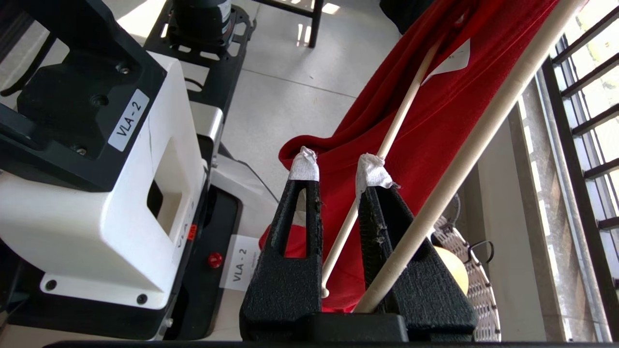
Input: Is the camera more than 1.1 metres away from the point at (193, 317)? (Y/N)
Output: N
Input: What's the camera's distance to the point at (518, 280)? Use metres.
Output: It's about 0.790 metres away.
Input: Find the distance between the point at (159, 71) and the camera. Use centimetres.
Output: The point at (159, 71) sits about 21.0 centimetres away.
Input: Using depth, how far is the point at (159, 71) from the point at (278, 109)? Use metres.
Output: Roughly 0.894 metres.
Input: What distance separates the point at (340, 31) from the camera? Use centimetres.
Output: 132.8 centimetres.
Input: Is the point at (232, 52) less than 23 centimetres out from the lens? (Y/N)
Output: N
